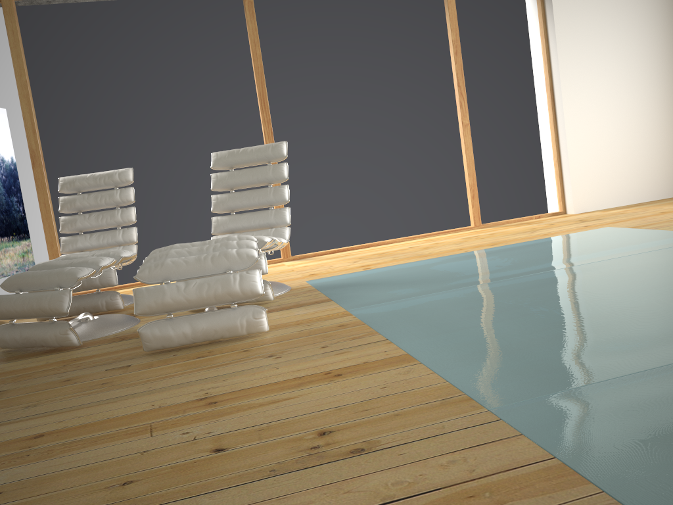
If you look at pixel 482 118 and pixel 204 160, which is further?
pixel 482 118

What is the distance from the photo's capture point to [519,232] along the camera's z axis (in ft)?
16.2

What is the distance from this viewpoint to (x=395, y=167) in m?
5.42

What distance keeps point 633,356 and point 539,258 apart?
73.9 inches

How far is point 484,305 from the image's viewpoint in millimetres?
2616

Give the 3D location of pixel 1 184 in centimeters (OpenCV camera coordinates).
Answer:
(-1569, -237, 2730)

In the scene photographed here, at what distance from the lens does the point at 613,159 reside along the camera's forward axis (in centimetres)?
580

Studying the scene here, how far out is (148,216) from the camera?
16.1 ft

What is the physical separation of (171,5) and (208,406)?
402 cm

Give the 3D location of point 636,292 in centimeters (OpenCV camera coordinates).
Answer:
(127, 24, 247)

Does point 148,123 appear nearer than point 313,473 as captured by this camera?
No

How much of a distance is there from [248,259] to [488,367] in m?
1.26

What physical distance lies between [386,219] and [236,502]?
4302mm

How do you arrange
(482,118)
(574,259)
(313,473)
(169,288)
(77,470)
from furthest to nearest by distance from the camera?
(482,118)
(574,259)
(169,288)
(77,470)
(313,473)

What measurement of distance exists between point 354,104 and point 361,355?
3.55m

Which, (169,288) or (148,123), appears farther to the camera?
(148,123)

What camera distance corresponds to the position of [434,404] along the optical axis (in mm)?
1597

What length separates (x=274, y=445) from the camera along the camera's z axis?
1.48 m

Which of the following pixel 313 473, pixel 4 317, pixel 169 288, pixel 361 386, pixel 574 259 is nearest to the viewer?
pixel 313 473

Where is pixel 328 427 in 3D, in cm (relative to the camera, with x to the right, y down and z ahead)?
(-2, 51, 154)

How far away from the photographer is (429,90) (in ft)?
17.9

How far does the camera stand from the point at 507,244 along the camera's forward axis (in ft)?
14.3

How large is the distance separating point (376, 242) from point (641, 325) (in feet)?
11.4
